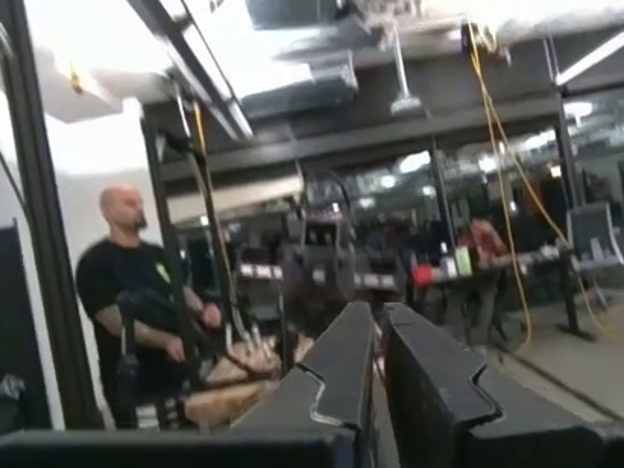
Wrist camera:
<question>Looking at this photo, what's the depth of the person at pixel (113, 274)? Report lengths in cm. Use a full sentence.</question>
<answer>In camera coordinates, the person at pixel (113, 274) has a depth of 203 cm.</answer>
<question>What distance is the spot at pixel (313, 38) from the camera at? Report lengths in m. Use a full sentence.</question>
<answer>In this image, the depth of the spot at pixel (313, 38) is roughly 3.73 m.</answer>
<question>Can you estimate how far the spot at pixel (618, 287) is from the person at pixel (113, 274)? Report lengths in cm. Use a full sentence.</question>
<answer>Between the person at pixel (113, 274) and the spot at pixel (618, 287), the distance is 500 cm.</answer>
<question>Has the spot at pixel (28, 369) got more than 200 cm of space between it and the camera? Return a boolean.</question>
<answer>True</answer>
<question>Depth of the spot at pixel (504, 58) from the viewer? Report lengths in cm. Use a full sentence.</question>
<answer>The spot at pixel (504, 58) sits 480 cm from the camera.</answer>
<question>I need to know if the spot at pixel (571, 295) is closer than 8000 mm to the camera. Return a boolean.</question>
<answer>True</answer>
